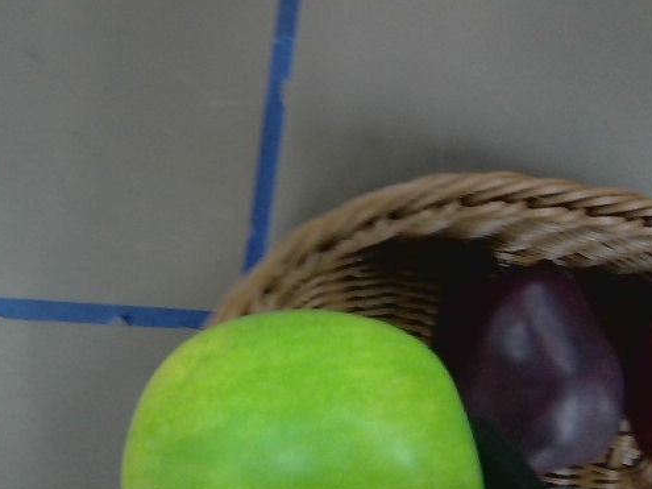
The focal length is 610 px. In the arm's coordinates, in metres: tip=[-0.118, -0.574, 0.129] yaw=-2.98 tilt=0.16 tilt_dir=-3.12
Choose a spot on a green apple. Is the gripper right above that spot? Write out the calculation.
Green apple: pixel (293, 423)
Where the gripper would land: (286, 440)
Offset right in the picture ~ -0.004 m
Offset up in the picture ~ 0.017 m
Picture right, in the arm's axes = (cos(yaw), sin(yaw)) = (cos(-2.98), sin(-2.98)) = (-0.987, -0.161)
Picture up, in the arm's axes = (-sin(yaw), cos(yaw)) = (0.161, -0.987)
Move = offset right * picture right + offset up * picture up = -0.004 * (-0.987, -0.161) + 0.017 * (0.161, -0.987) = (0.007, -0.016) m
Target = tip + move = (-0.118, -0.574) + (0.007, -0.016) = (-0.111, -0.590) m
Length of the move = sqrt(0.007**2 + (-0.016)**2) = 0.017 m
Lined up (within 0.02 m)? 0.017 < 0.02, so yes
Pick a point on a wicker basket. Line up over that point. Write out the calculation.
Wicker basket: pixel (585, 232)
Where the gripper would land: (286, 440)
Offset right in the picture ~ 0.150 m
Offset up in the picture ~ 0.035 m
Picture right, in the arm's axes = (cos(yaw), sin(yaw)) = (cos(-2.98), sin(-2.98)) = (-0.987, -0.161)
Picture up, in the arm's axes = (-sin(yaw), cos(yaw)) = (0.161, -0.987)
Move = offset right * picture right + offset up * picture up = 0.150 * (-0.987, -0.161) + 0.035 * (0.161, -0.987) = (-0.142, -0.059) m
Target = tip + move = (-0.118, -0.574) + (-0.142, -0.059) = (-0.260, -0.633) m
Length of the move = sqrt((-0.142)**2 + (-0.059)**2) = 0.154 m
Lined up before moving (within 0.02 m)? 0.154 >= 0.02, so no
